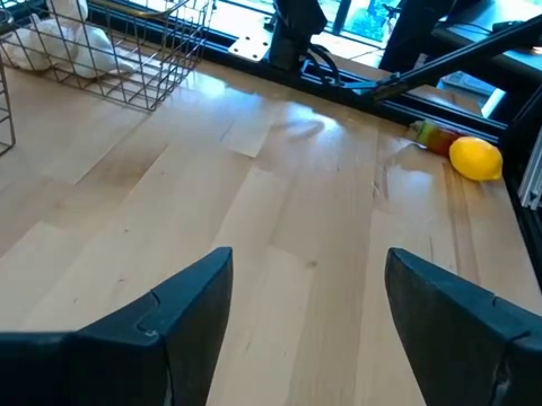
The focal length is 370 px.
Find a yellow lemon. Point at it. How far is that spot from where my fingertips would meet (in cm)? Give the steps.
Where the fingertips would meet: pixel (307, 270), depth: about 11.0 cm
Yellow lemon: pixel (477, 159), depth: about 46.1 cm
Ahead = object depth - fingertip depth = 46.1 - 11.0 = 35.1 cm
Right of the fingertips: about 24.9 cm
Down from the fingertips: about -7.9 cm
Straight-line distance = sqrt(ahead^2 + right^2 + down^2) = sqrt(35.1^2 + 24.9^2 + (-7.9)^2) = 43.8 cm
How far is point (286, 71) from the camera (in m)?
0.540
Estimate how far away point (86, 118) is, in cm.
40.2
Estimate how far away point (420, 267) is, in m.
0.092
